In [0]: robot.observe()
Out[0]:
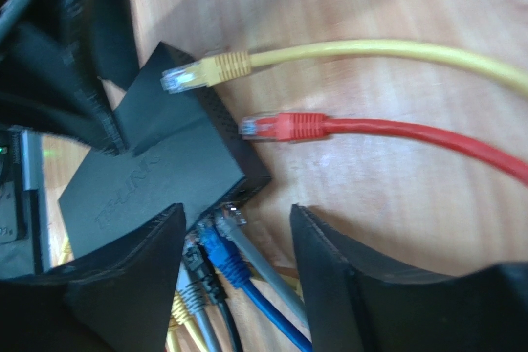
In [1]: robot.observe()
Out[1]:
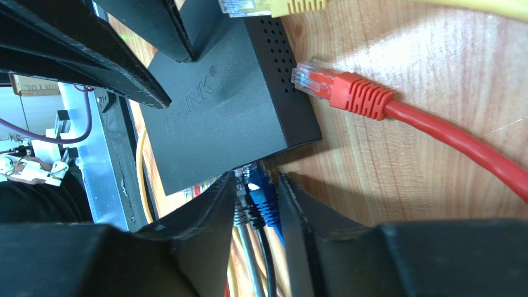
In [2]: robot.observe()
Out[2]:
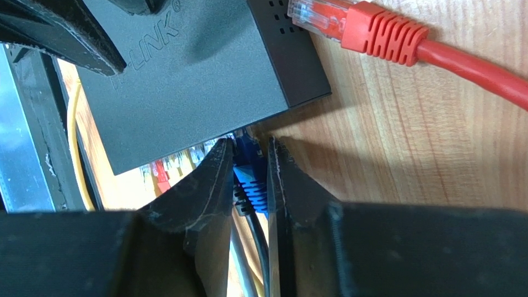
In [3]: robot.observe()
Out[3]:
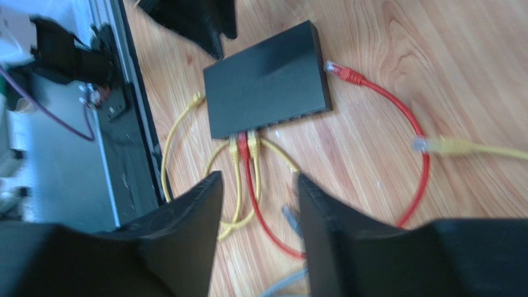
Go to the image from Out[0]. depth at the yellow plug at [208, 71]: 152mm
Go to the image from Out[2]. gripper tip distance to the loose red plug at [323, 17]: 64mm
